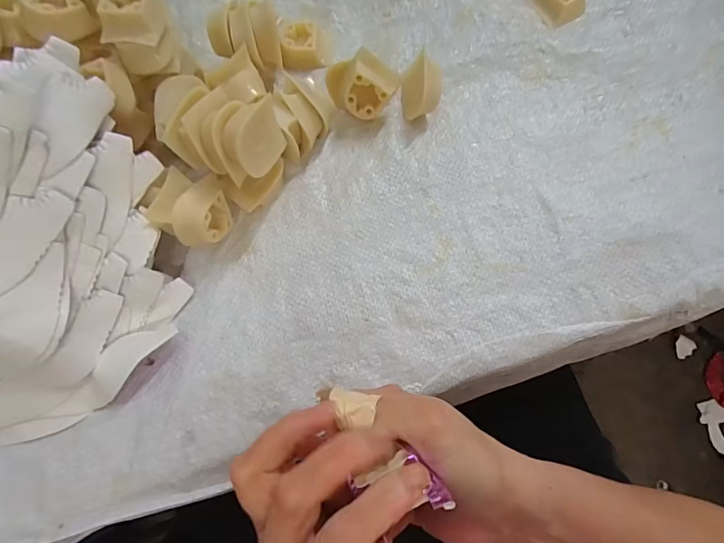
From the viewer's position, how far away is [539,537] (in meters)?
0.19

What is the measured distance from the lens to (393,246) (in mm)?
302

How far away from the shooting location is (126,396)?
0.919 feet

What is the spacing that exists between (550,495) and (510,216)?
0.616 ft

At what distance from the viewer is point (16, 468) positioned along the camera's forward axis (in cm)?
27.5

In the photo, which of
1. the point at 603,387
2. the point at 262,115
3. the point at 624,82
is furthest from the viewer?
the point at 603,387

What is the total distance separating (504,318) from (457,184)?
0.11 metres

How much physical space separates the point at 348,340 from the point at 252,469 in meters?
0.12

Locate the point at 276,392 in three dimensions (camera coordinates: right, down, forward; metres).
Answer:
(-0.056, 0.082, 0.277)

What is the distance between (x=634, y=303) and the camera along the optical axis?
0.903 feet

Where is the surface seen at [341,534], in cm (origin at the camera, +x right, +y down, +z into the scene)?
(-0.7, 9.7, 15.0)

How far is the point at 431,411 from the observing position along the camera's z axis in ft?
0.60

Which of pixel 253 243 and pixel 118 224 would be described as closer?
pixel 118 224

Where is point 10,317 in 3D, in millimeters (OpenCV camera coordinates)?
(-197, 26, 244)

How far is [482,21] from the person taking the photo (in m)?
0.34

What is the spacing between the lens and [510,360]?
271 mm

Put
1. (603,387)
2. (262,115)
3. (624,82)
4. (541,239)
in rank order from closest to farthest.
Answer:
(262,115) → (541,239) → (624,82) → (603,387)

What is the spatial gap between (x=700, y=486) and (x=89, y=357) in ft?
3.87

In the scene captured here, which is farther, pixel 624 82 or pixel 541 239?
pixel 624 82

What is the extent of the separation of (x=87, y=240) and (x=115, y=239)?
0.01m

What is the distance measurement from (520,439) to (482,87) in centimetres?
41.6

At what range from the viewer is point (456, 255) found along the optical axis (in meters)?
0.29

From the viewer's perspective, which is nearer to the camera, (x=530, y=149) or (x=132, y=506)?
(x=132, y=506)
